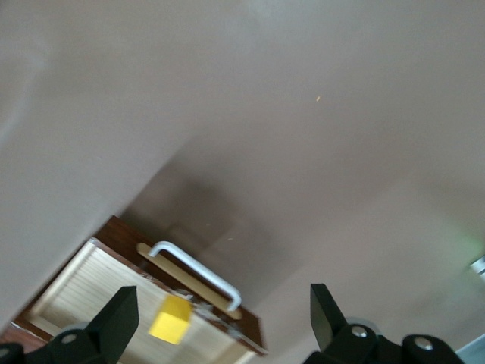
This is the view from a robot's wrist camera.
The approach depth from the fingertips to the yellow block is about 27.1 centimeters.
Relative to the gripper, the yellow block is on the left.
